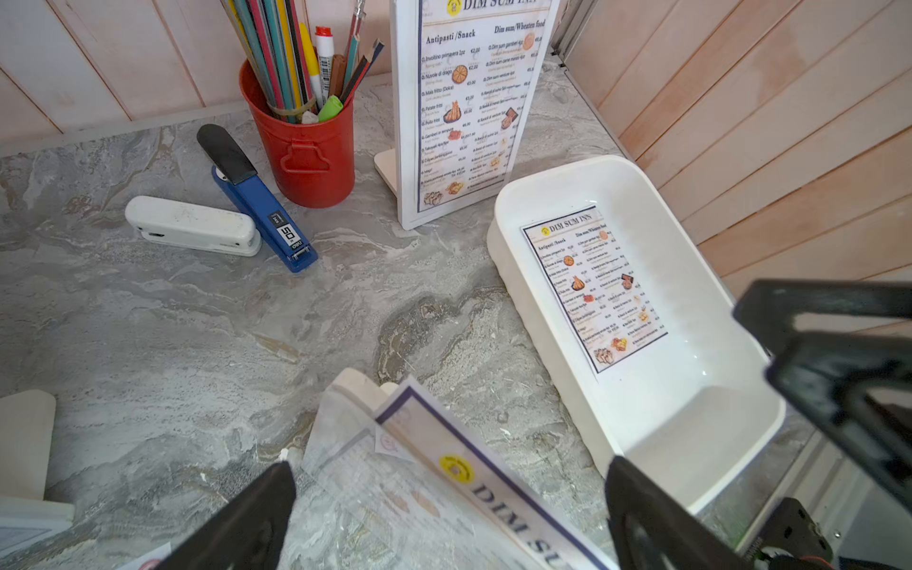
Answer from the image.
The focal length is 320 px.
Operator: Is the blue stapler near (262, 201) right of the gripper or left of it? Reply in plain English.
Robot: To bring the tool in line with the blue stapler near (262, 201), nudge it left.
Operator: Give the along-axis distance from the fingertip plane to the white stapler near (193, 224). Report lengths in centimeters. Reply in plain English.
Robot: The forward distance from the fingertips along the approach axis to the white stapler near (193, 224) is 22.5 cm.
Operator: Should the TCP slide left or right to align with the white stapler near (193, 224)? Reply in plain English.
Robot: With respect to the fingers, the white stapler near (193, 224) is located on the left.
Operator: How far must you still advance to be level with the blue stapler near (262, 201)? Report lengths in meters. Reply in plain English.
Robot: Along where the gripper points, the separation between its tips and the blue stapler near (262, 201) is 0.250 m.
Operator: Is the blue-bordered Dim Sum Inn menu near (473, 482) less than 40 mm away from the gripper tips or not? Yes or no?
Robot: yes
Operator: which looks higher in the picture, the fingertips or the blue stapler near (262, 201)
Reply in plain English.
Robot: The blue stapler near (262, 201) is higher in the picture.
